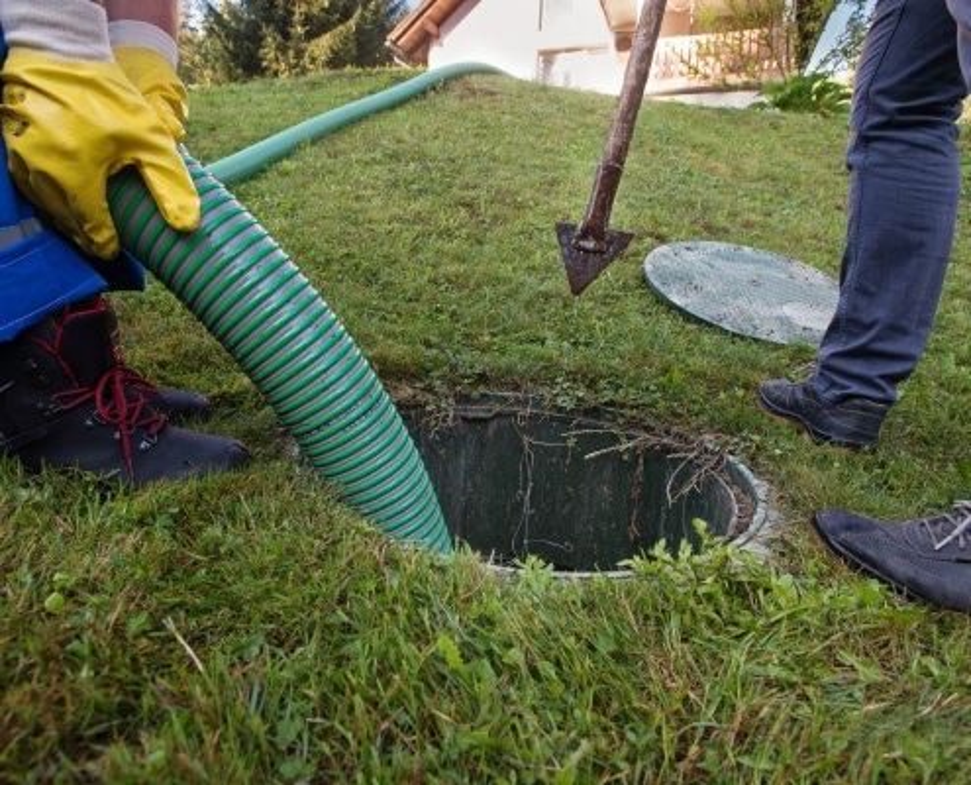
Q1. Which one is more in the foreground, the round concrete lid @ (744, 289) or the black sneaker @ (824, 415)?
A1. black sneaker

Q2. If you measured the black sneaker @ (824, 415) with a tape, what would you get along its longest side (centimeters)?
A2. 24

